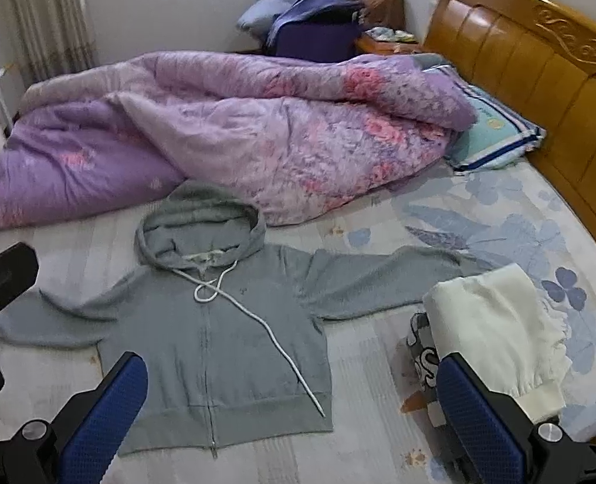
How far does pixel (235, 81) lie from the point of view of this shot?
About 44.4 inches.

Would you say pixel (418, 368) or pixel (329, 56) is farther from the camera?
Pixel (329, 56).

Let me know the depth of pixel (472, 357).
About 20.0 inches.

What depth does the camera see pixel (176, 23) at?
About 101.0 inches.

